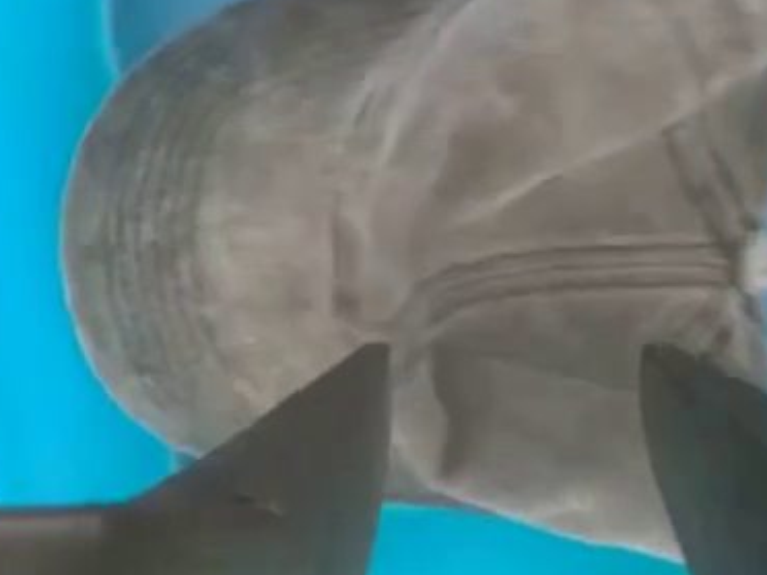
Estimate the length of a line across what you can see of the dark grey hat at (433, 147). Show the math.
Real size ≈ 13.1 cm
Endpoints: (124, 80), (762, 220)
Size in the image = sqrt((762 - 124)^2 + (220 - 80)^2) = 653 px
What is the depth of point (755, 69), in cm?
11.1
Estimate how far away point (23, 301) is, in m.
0.151
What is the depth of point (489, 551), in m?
0.192
